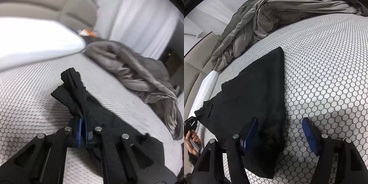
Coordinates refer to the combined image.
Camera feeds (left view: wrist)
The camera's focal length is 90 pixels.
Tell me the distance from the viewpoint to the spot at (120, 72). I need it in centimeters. 52.7cm
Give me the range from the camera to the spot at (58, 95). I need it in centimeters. 13.8cm
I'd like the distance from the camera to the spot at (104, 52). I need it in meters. 0.503m
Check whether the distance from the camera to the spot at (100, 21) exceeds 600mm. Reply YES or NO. YES
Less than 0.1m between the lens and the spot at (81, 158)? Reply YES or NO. NO
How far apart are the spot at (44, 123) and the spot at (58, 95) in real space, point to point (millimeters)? 118mm
